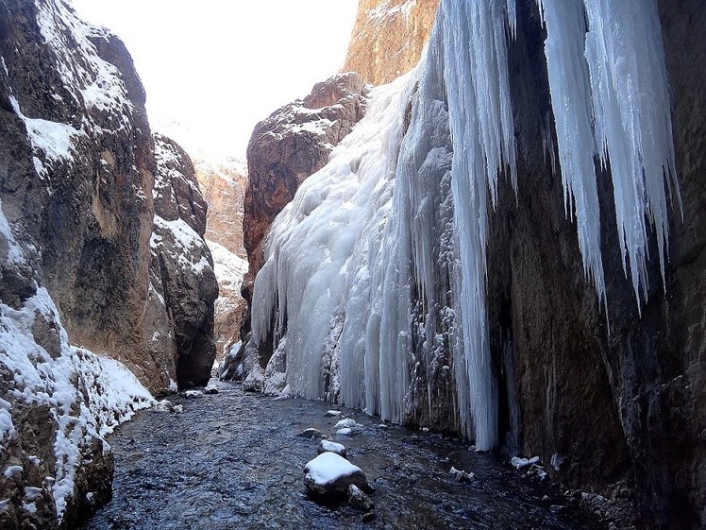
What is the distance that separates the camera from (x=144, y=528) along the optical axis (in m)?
3.71

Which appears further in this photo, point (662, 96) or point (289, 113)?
point (289, 113)

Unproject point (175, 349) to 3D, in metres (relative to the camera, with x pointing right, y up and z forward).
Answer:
(-6.61, -3.12, 17.06)

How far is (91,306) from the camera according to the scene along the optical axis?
38.3 feet

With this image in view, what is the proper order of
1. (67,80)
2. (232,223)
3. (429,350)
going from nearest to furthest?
(429,350)
(67,80)
(232,223)

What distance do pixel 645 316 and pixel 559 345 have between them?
1726 mm

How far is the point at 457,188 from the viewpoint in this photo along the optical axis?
6.73m

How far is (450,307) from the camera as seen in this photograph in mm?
7734

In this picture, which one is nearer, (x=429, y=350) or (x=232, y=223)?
(x=429, y=350)

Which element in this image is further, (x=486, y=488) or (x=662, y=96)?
(x=486, y=488)

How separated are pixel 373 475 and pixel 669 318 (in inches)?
142

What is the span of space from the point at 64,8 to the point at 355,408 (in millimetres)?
13366

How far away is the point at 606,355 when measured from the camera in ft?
12.2

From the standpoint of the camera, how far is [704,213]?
106 inches

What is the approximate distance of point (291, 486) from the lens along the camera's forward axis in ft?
16.3

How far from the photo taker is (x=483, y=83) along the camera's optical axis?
18.4 ft

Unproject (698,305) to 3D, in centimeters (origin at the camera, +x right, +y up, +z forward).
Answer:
(207, -24, 275)

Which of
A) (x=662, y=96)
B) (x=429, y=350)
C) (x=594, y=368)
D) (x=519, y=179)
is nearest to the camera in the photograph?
(x=662, y=96)

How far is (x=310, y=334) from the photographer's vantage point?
1414 cm

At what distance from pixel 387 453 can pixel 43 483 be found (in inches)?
167

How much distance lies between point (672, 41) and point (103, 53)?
53.4 ft

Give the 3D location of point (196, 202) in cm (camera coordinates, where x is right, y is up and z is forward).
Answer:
(-750, 299, 2203)

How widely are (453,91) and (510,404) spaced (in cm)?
455
